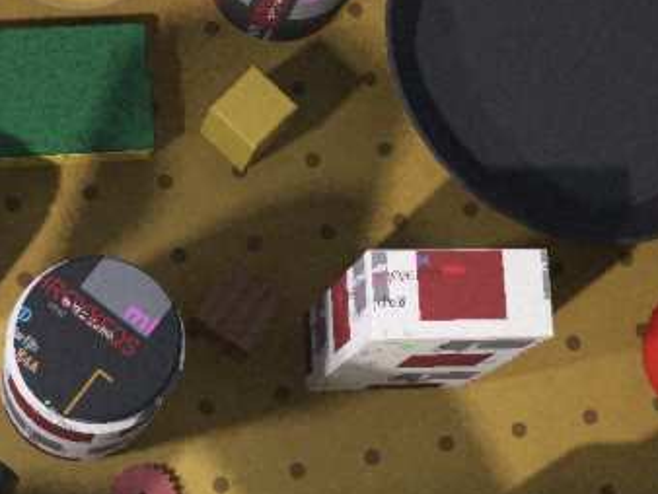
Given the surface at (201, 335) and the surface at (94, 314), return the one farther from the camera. The surface at (201, 335).
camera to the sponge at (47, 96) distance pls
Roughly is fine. About 1004 mm from the camera.
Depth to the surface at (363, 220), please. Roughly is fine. It's roughly 1051 mm from the lens.
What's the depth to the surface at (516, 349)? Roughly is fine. Its depth is about 912 mm.
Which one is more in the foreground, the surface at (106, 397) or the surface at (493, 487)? The surface at (106, 397) is closer to the camera.
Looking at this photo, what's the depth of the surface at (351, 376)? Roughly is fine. About 976 mm.
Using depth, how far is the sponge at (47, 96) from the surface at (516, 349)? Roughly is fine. About 287 mm, straight-line.
